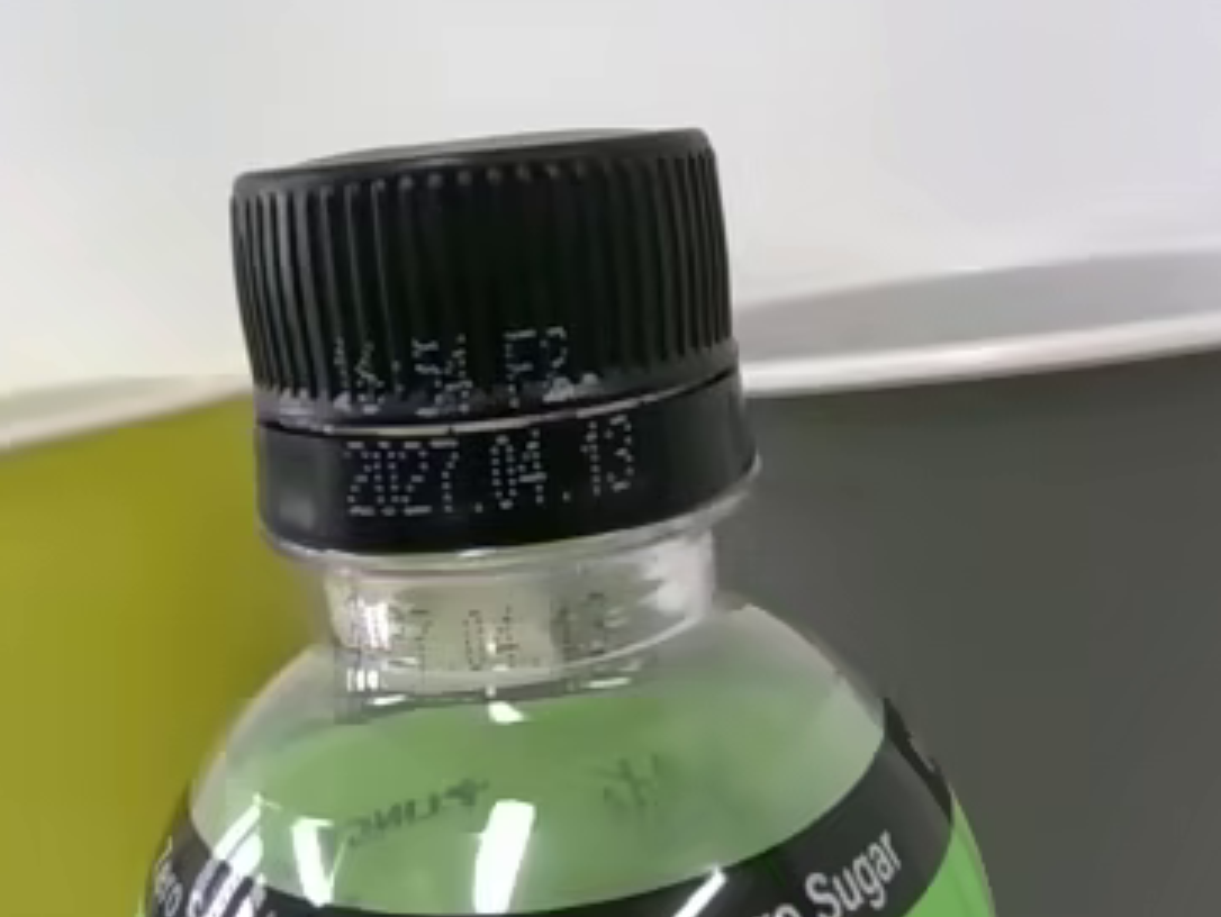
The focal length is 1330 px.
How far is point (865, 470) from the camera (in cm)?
19.4
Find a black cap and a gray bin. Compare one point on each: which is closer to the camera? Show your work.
Black cap: at (534, 338), depth ≈ 8.3 cm
Gray bin: at (1158, 595), depth ≈ 19.5 cm
Comparison: 8.3 < 19.5
Closer to the camera: black cap
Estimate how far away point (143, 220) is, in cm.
43.0
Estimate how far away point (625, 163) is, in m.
0.084
